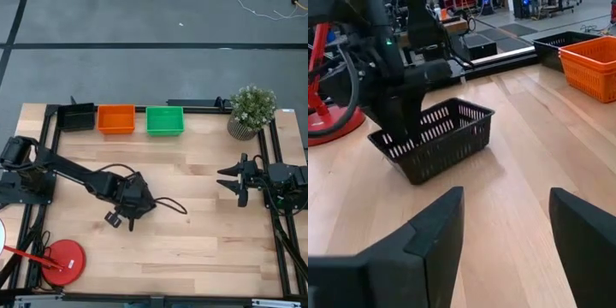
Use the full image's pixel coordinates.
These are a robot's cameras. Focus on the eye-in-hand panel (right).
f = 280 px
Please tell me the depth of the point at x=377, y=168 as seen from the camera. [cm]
42.5 centimetres
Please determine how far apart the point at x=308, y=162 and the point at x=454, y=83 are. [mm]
379 millimetres
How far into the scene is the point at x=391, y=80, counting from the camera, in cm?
33.8 centimetres
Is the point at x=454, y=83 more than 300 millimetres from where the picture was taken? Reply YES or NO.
YES
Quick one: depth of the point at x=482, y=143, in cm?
38.8 centimetres
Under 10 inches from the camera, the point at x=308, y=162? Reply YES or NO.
NO
